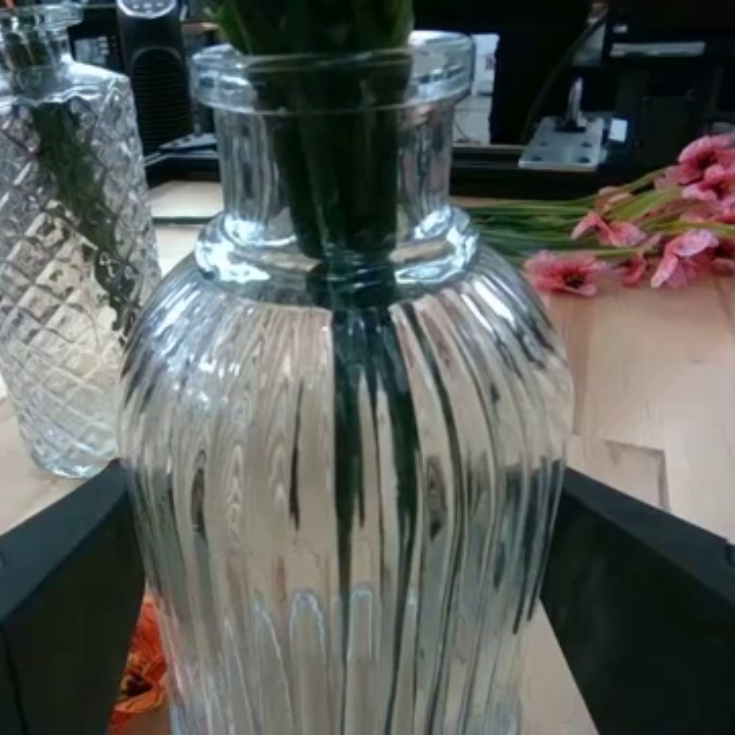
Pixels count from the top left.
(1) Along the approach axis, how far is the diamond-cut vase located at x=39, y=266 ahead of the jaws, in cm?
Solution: 8.5
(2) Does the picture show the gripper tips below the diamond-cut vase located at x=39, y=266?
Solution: yes
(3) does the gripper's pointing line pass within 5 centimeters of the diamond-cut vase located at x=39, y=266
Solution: no
